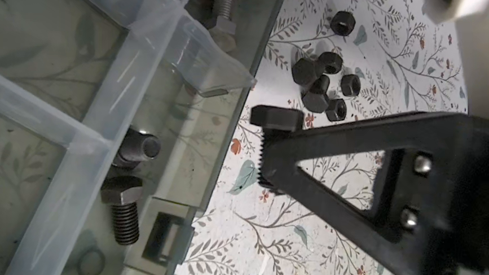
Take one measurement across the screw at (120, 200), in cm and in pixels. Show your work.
Actual size ≈ 3.6 cm
Endpoints: (118, 243), (122, 176)
Size in pixels = √((122 - 118)² + (243 - 176)²) = 67 px
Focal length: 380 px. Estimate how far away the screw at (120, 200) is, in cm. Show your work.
Distance = focal length · actual size / size in pixels = 380 · 3.6 / 67 = 20.4 cm
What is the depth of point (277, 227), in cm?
32.7
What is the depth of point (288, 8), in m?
0.338
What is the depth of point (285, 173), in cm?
16.5
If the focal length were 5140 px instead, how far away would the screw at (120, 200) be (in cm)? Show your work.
Distance = focal length · actual size / size in pixels = 5140 · 3.6 / 67 = 276.2 cm
